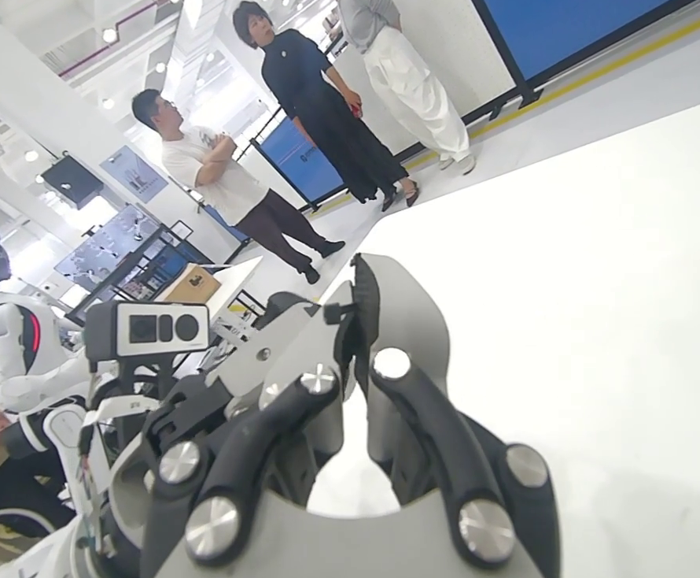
Determine the distance from point x=506, y=64 to point x=318, y=527. Measure in meters. Answer in JSON. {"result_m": 2.7}
Determine the distance from point x=53, y=198 to point x=353, y=202. Measure in meters. Answer in JSON. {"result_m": 3.8}
Determine the distance from point x=540, y=2 to point x=558, y=61. Measure in meters. Answer in JSON. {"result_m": 0.3}
Which is the more distant of point x=506, y=64 and point x=53, y=198? Answer in JSON. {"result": "point x=53, y=198"}
